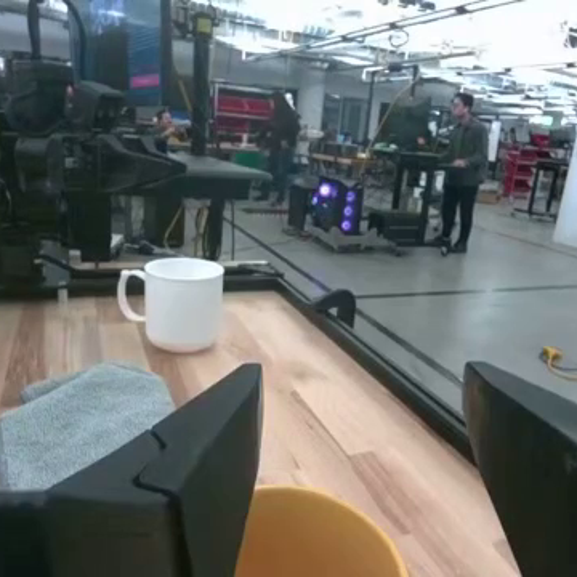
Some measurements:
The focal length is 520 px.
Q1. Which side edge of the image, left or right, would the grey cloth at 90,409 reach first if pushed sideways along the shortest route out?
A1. left

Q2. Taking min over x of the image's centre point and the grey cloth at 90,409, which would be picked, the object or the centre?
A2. the object

